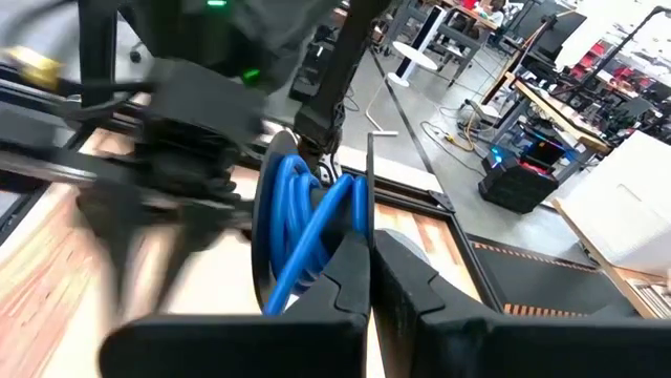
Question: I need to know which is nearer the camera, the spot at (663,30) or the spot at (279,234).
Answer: spot at (279,234)

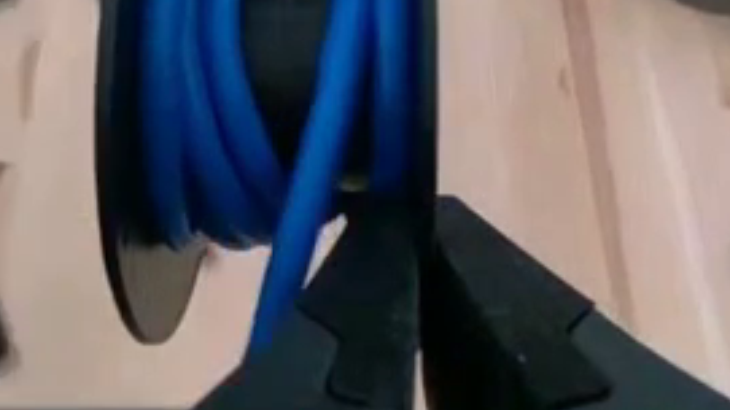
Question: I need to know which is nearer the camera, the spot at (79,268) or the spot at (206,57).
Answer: spot at (206,57)

